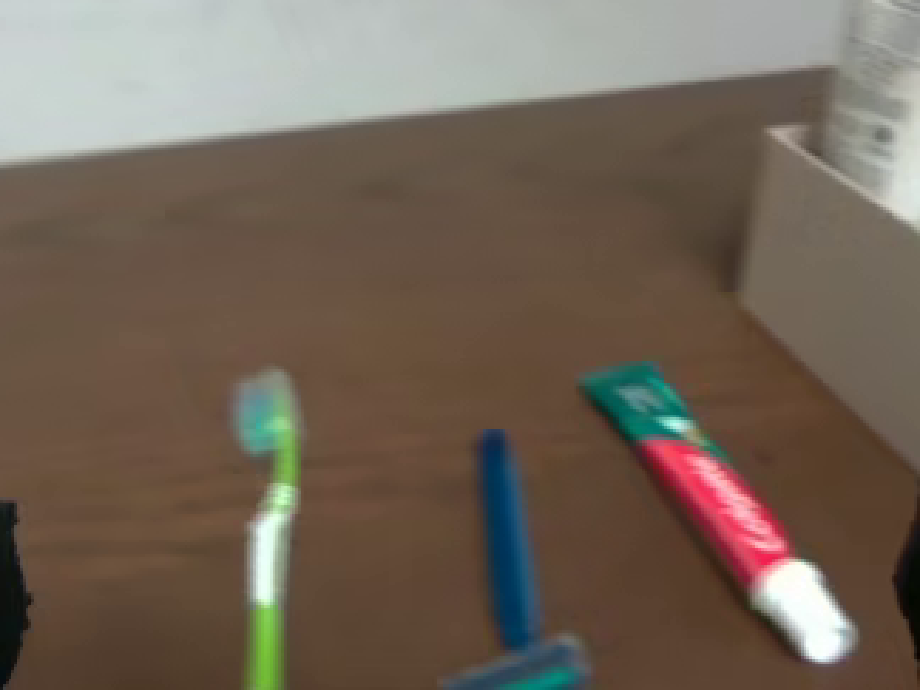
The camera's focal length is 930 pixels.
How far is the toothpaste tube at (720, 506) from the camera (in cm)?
34.6
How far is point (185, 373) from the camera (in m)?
0.40
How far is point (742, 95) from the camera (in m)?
0.69
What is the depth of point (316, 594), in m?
0.30
